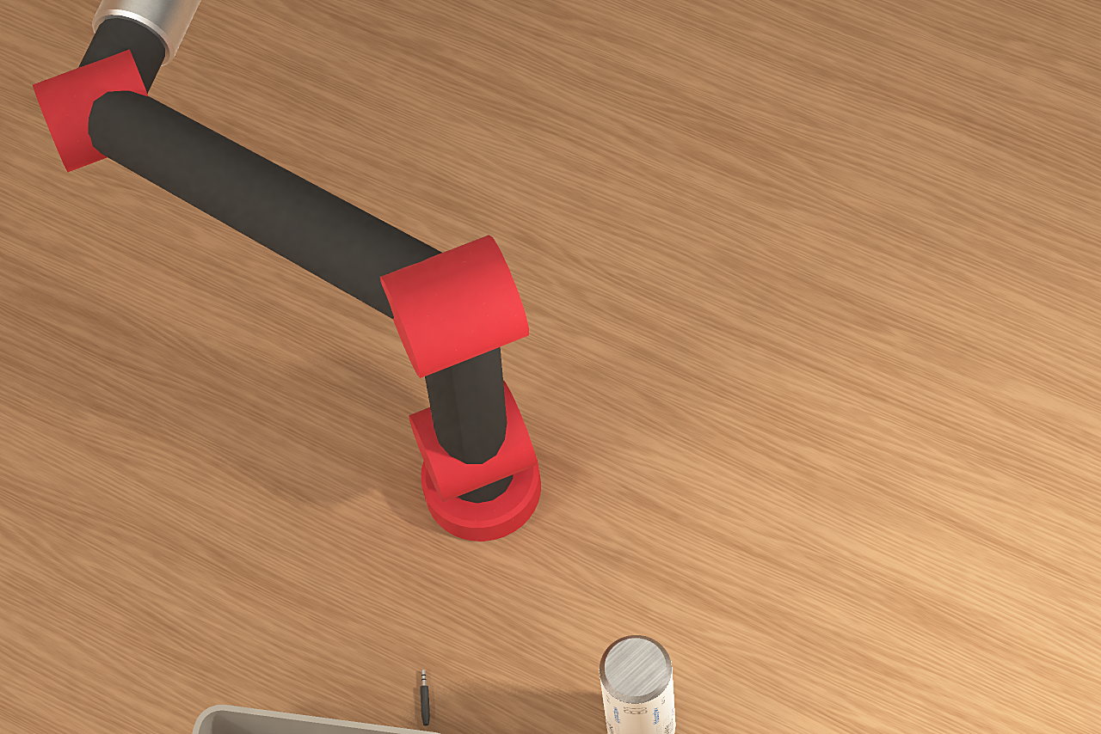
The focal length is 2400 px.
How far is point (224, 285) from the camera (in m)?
2.077
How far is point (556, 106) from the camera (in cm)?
214.0
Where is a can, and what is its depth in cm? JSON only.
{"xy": [637, 687], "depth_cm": 174.1}
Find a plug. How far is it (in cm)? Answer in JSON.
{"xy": [425, 700], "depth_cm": 188.2}
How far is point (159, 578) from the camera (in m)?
1.953
